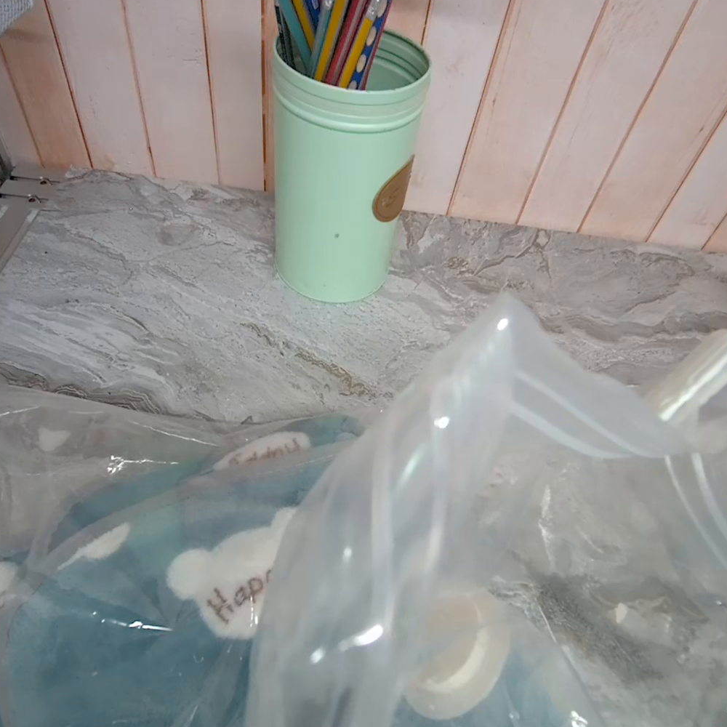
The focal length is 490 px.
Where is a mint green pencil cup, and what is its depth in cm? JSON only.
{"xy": [345, 132], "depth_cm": 30.5}
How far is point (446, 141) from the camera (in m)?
0.46
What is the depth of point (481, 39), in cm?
39.7
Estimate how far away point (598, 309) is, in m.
0.43
